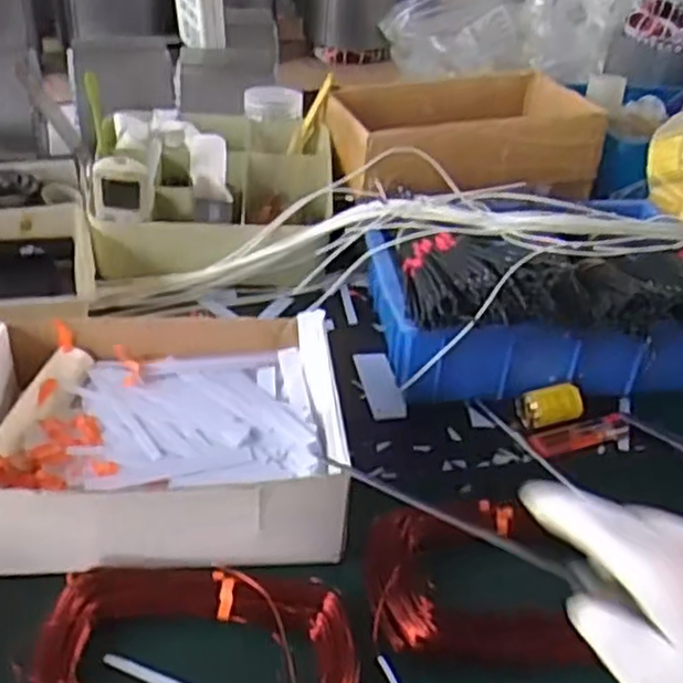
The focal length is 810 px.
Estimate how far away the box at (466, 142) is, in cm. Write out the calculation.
Edges: (327, 127), (605, 136)
Actual size ≈ 28.8 cm
Size in the image = √((605 − 327)² + (136 − 127)²) = 278 px
Depth = focal length × actual size ÷ size in the image = 810 × 28.8 ÷ 278 = 83.9 cm
